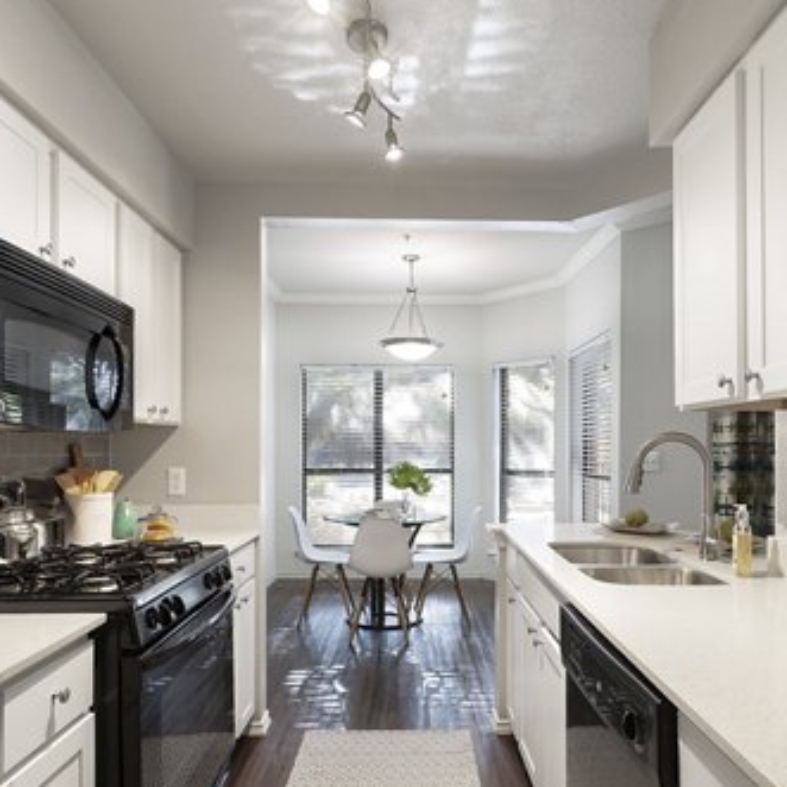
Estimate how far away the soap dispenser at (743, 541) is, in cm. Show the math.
Edge pixels: (742, 504), (742, 576)
Actual size ≈ 20.3 cm
Apparent size = 576 - 504 = 72 px
Focal length ≈ 720 px
Depth = focal length * actual size / apparent size = 720 * 20.3 / 72 = 203.0 cm
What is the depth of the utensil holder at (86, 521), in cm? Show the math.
Edge pixels: (89, 491), (89, 546)
Actual size ≈ 20.0 cm
Apparent size = 546 - 491 = 55 px
Depth = focal length * actual size / apparent size = 720 * 20.0 / 55 = 261.8 cm
